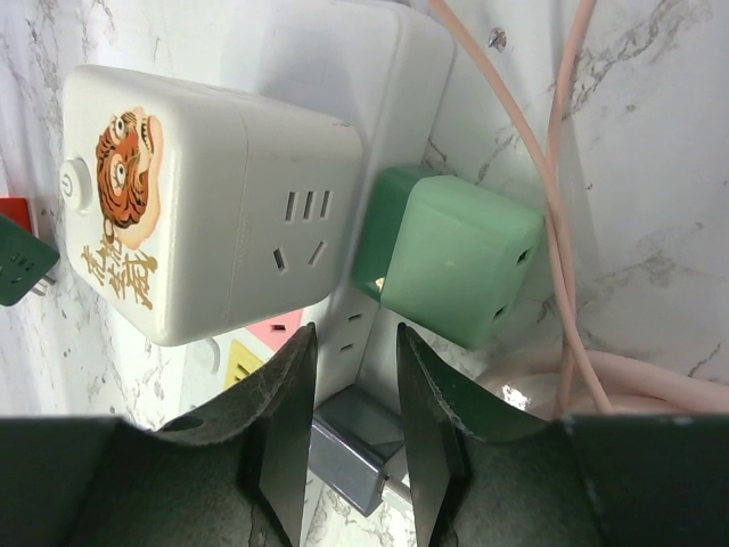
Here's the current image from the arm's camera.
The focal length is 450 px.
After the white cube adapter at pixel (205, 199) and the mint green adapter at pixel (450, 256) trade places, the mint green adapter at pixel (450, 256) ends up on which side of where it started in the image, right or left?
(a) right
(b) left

b

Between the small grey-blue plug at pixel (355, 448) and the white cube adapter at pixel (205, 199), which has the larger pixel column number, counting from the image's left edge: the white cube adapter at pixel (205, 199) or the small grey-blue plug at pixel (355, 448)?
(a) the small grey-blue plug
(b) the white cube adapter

a

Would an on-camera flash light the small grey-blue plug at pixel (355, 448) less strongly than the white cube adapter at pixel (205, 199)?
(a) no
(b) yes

b

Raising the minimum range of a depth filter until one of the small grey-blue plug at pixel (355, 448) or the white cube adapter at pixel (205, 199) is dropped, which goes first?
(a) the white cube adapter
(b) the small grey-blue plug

a

